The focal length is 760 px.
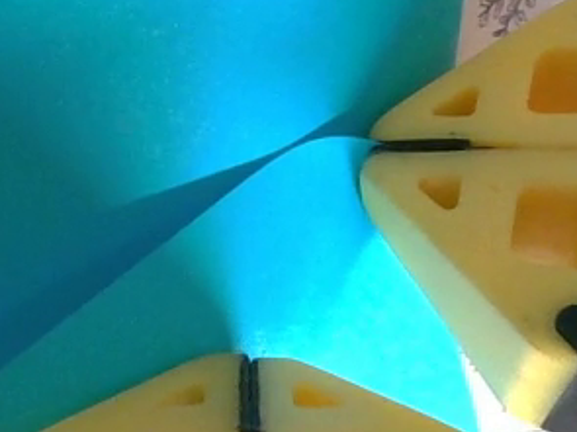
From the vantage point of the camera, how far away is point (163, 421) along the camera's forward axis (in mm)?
76

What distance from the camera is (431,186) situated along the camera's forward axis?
10.0 centimetres

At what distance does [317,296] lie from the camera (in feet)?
0.381

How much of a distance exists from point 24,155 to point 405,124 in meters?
0.053

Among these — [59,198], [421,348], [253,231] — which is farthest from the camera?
[421,348]

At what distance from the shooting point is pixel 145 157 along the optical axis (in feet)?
0.277

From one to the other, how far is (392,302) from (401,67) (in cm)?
4.1

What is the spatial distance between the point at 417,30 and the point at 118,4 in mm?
49

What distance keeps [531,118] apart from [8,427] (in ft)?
0.237

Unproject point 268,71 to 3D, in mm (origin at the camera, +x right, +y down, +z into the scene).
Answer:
(-2, -18, 92)

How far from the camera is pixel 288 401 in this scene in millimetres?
81

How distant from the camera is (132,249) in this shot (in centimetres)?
8.9

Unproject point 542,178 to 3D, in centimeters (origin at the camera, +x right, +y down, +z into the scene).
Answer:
(2.9, -0.5, 9.1)

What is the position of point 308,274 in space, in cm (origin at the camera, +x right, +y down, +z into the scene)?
(0.3, 0.8, 11.2)

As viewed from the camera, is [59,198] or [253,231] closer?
[59,198]

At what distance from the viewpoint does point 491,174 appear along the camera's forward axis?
0.310 feet

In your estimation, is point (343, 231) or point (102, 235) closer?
point (102, 235)

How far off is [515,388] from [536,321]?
1.4cm

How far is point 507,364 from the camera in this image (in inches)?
3.55

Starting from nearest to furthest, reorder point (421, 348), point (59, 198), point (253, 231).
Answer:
point (59, 198), point (253, 231), point (421, 348)

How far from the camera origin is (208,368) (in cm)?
8.8

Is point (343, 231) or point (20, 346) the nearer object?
point (20, 346)
